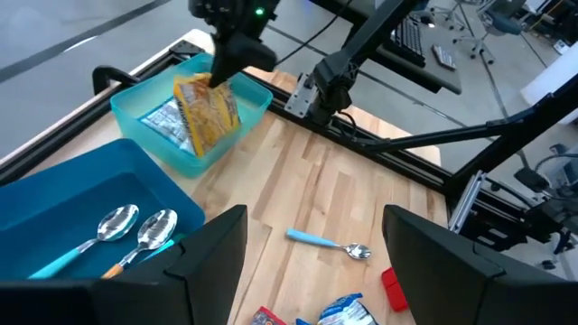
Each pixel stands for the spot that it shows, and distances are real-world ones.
Say how far point (526, 155) is from point (536, 251). 124.7 cm
How far off is point (265, 156) from whoever took this picture? 59.0 cm
Can you tell me whether point (280, 85) or point (258, 17) is closer to the camera? point (258, 17)
In this image, is point (536, 251) over 500 cm away from the camera? no
how much further back is point (526, 155) compared to point (354, 214) 227.2 cm
What depth would a depth sensor at the camera report for point (421, 120)? 263.0 cm
